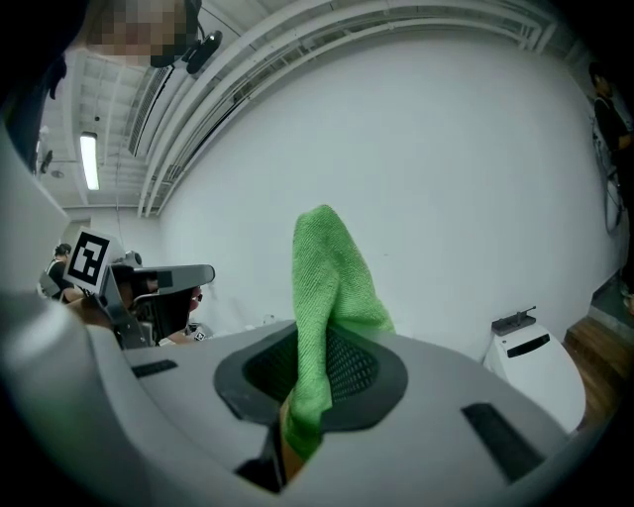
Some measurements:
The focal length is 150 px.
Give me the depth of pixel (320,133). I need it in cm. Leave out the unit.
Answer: 78.1
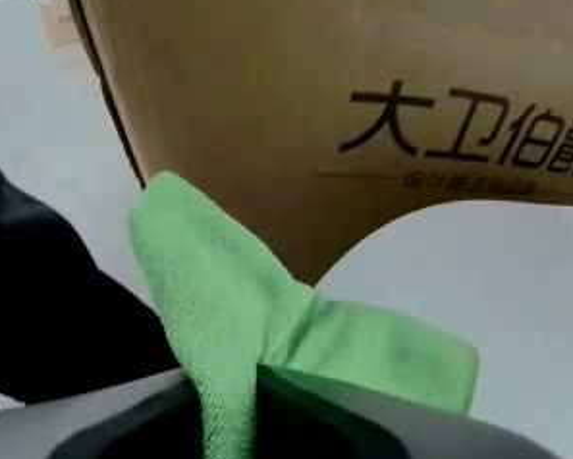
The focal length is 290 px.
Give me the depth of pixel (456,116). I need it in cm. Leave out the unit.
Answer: 24.5
